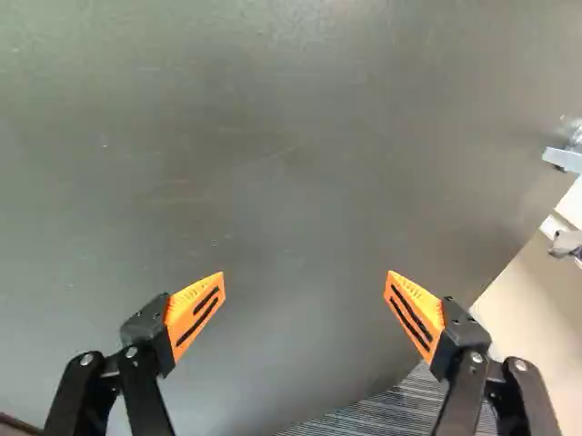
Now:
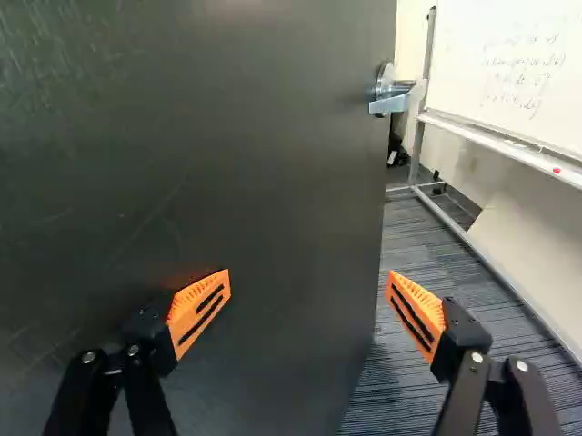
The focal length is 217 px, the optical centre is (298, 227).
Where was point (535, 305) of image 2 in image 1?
[472, 309]
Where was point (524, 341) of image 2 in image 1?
hidden
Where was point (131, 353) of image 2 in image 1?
on the gripper
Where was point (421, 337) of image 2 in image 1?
on the gripper
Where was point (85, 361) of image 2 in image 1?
on the gripper
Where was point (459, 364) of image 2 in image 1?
on the gripper
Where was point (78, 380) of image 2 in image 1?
on the gripper
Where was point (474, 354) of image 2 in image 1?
on the gripper
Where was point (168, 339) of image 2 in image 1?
on the gripper
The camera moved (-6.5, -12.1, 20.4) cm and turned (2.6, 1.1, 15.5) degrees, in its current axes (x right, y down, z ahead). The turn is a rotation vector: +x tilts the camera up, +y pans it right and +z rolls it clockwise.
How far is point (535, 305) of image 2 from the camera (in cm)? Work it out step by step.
In image 1: (472, 309)
Lens distortion: too large to triangulate
Estimated depth ≈ 92.6 cm
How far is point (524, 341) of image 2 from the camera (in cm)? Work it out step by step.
In image 1: hidden, so can't triangulate
Estimated depth ≈ 89.6 cm
